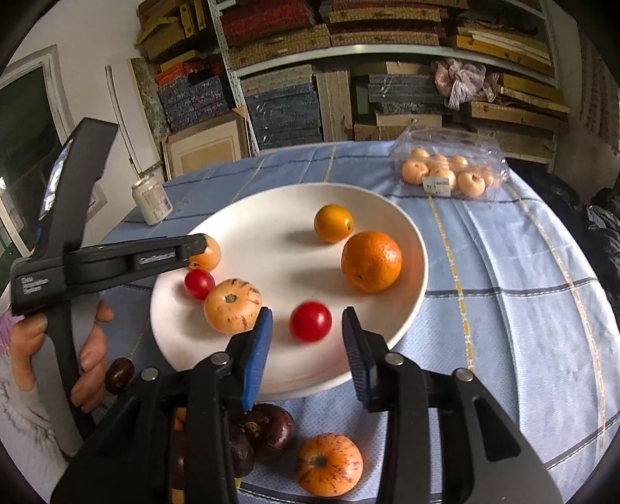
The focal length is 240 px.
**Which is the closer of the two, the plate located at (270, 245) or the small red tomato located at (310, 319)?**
small red tomato

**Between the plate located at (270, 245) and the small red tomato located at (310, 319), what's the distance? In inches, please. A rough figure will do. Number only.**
5

